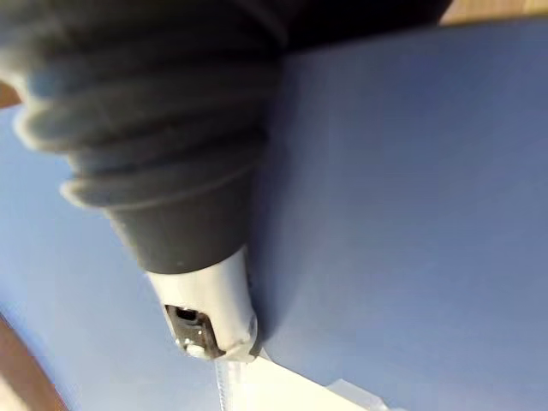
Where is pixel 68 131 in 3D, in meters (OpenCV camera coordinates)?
(-0.050, -0.021, 0.064)

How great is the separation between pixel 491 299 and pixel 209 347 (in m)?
0.088

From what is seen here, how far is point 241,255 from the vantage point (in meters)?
0.089

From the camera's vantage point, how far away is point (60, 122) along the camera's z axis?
0.063m

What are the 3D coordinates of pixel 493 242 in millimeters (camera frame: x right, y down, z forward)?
(55, 7, 62)

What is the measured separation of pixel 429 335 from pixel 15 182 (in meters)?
0.247

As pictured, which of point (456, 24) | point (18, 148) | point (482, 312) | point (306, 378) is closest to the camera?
point (456, 24)

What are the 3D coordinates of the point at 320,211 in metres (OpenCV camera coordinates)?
(0.016, -0.001, 0.079)

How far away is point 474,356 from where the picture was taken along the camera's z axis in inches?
2.81

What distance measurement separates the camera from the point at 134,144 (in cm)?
6.4

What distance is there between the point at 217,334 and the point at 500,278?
85 millimetres

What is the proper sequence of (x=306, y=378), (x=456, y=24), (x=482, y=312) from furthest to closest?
(x=306, y=378), (x=482, y=312), (x=456, y=24)

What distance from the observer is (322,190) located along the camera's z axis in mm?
77

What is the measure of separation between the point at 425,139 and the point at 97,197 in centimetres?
8.6

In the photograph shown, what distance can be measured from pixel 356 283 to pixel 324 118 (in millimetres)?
51

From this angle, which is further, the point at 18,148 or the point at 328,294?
the point at 18,148

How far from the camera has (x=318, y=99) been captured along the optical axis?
0.068m

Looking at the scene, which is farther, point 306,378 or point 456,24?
point 306,378

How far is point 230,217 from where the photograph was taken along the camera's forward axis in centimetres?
8.1

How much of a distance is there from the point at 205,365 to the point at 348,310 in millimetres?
111

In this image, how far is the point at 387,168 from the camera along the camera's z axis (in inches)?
2.62

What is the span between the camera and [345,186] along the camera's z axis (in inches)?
2.87

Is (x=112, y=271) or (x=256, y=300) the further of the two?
(x=112, y=271)
